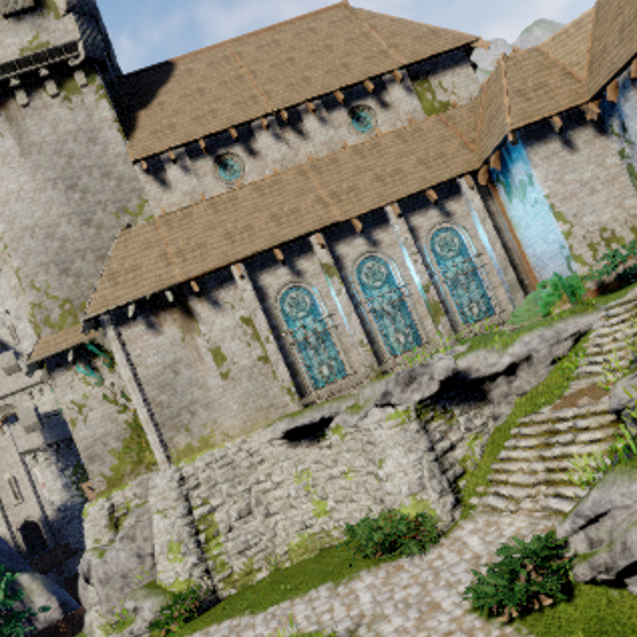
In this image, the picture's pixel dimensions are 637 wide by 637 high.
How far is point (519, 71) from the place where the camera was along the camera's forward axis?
23208 mm

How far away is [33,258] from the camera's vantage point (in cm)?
2545

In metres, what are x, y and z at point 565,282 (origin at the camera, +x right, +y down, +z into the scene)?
(7.84, -1.09, 20.47)

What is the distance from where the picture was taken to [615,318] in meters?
17.7

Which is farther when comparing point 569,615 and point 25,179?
point 25,179

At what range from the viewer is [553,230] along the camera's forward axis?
21647mm

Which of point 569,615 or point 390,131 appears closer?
point 569,615

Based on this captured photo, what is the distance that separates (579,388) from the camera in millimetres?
16733

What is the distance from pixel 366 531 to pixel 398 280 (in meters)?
10.4

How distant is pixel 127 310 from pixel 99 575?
9132mm

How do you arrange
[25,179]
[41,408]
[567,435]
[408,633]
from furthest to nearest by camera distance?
[41,408] > [25,179] > [567,435] > [408,633]

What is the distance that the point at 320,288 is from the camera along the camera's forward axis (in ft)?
76.2

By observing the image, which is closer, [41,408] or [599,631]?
[599,631]

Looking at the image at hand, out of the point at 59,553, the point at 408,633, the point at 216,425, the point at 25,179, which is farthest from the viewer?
the point at 59,553

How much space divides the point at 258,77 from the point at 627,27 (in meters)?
14.9

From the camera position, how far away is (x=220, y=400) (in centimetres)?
2217

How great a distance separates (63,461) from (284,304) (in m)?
40.2

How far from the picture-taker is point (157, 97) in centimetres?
2882

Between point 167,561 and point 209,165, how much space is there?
15470 millimetres

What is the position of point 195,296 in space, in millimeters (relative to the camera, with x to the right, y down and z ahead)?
(-4303, -707, 22754)

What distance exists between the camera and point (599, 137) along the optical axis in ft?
72.2

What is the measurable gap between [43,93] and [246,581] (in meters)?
20.5

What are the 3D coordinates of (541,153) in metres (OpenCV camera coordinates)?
(7.37, -5.37, 21.69)
